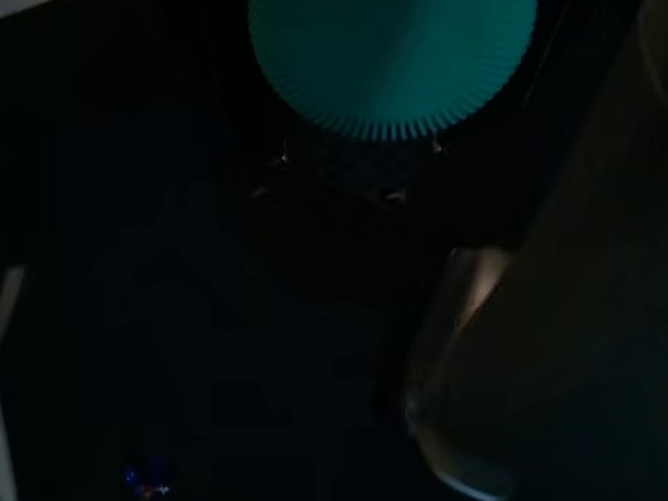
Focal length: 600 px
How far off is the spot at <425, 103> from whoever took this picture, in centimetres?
It's roughly 7 cm from the lens.
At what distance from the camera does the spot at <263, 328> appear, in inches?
22 in or so.
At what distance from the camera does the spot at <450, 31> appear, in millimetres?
67 mm.
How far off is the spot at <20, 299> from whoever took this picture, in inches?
23 in.
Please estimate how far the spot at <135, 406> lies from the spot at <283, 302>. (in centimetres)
Around 16 cm.
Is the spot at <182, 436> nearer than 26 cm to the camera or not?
no
